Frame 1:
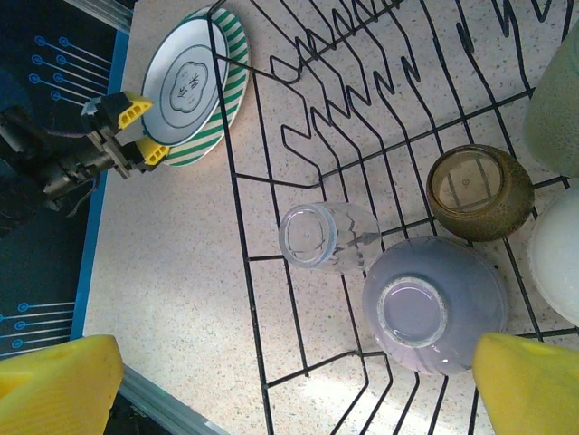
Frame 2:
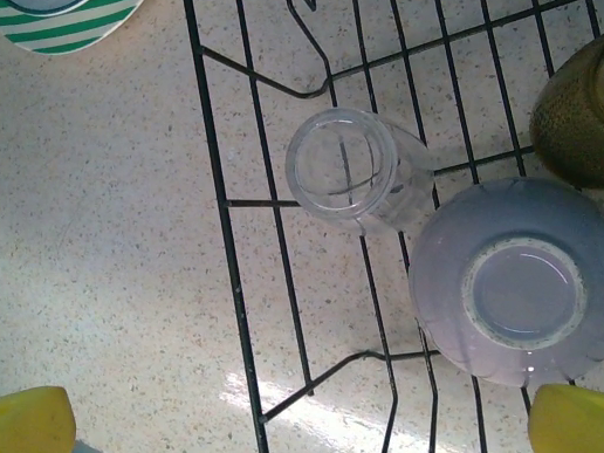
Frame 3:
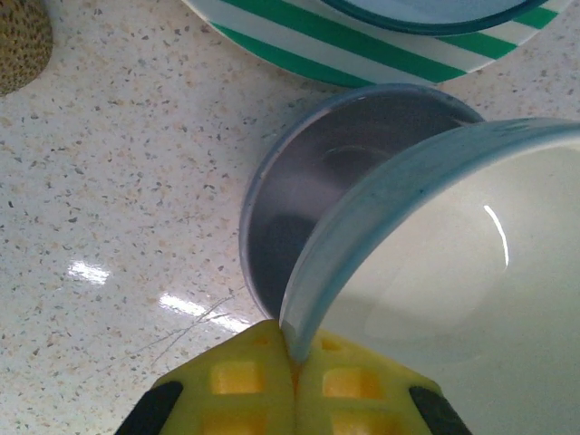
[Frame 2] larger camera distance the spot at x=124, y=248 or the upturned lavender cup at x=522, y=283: the spot at x=124, y=248
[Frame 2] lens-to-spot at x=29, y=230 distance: 17 in
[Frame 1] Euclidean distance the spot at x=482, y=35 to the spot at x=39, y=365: 16 in
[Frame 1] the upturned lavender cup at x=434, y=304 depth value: 10 in
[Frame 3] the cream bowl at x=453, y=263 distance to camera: 5 in
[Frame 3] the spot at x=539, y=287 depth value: 5 in
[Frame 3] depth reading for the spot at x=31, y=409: 8 in
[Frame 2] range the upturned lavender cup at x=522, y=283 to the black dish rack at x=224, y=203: 6 in
